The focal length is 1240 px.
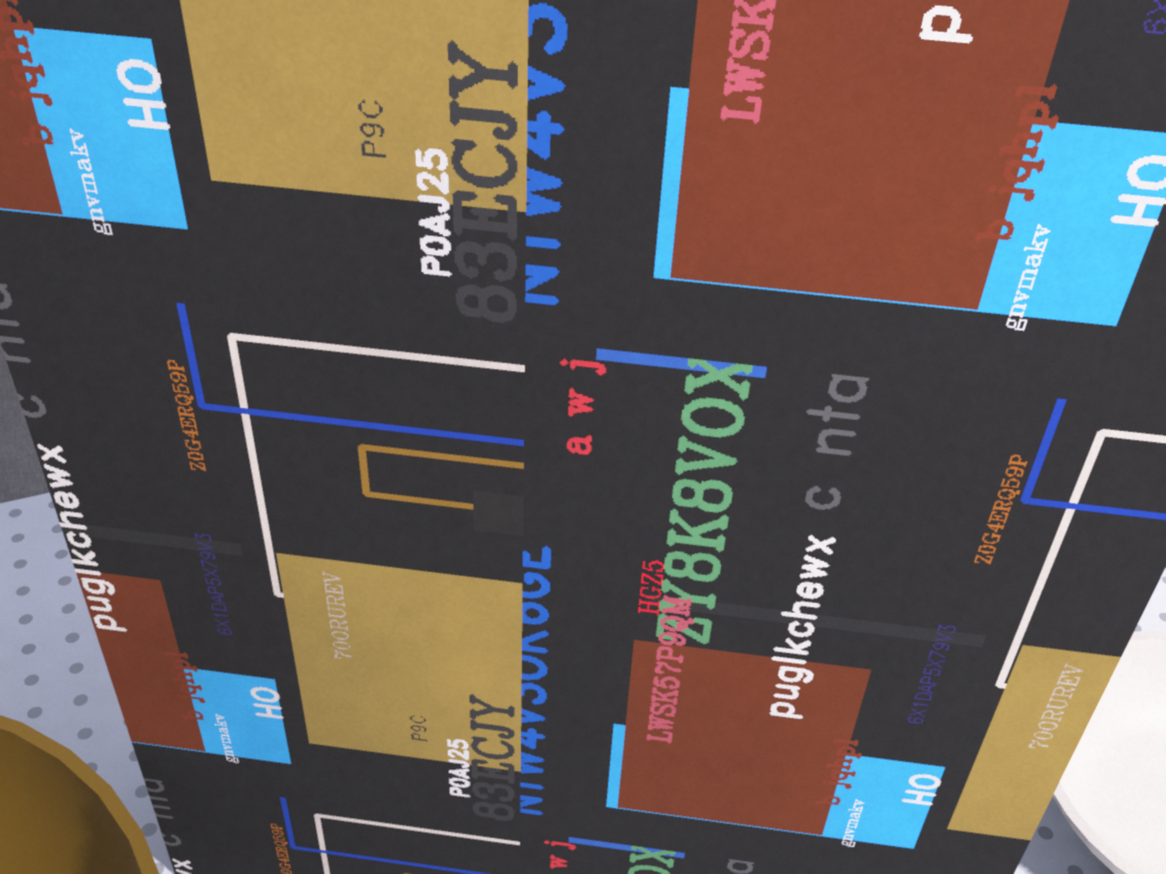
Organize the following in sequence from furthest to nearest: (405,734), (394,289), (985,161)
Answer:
(405,734) > (394,289) > (985,161)

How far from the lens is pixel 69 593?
37.3 cm

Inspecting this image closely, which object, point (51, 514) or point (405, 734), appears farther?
point (51, 514)

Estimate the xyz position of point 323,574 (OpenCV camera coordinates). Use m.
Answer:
(-0.047, 0.025, 0.226)

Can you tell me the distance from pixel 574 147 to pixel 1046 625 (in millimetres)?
116

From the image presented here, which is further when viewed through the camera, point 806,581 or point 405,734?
point 405,734

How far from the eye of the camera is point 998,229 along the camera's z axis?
6.48 inches

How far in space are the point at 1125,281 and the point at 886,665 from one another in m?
0.085

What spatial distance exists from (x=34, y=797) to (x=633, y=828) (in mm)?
135

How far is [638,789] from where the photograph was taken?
0.257 metres

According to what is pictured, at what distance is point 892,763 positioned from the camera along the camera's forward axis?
24.0 cm

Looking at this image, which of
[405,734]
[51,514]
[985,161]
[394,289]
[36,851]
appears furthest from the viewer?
[51,514]

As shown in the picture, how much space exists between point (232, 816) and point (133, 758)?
0.061 metres

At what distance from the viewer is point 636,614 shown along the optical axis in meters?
0.222

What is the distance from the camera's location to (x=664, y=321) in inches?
7.12

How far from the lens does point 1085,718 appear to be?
225 mm

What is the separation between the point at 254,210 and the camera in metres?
0.178

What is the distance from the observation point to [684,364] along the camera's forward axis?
185 millimetres

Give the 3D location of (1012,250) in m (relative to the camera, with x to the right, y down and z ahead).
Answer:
(0.057, -0.025, 0.166)

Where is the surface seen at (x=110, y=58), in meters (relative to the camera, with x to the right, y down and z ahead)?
(-0.063, -0.050, 0.165)

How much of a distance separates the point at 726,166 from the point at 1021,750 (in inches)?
5.23

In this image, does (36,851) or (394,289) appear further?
(36,851)

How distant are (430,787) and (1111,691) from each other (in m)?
0.195
